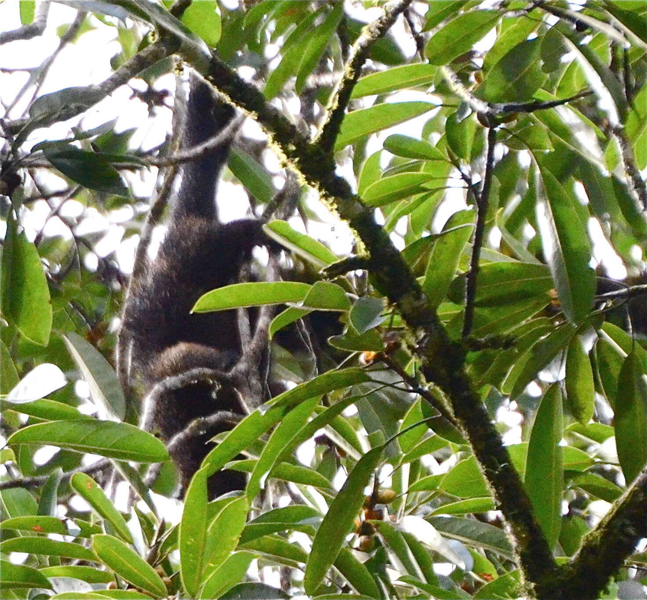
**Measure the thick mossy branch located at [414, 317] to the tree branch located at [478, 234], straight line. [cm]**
16.3

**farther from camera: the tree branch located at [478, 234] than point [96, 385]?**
no

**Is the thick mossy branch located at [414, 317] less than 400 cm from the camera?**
yes

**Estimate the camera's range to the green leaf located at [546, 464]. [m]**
1.827

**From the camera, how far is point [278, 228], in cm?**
188.8

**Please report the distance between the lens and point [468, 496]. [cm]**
204.5

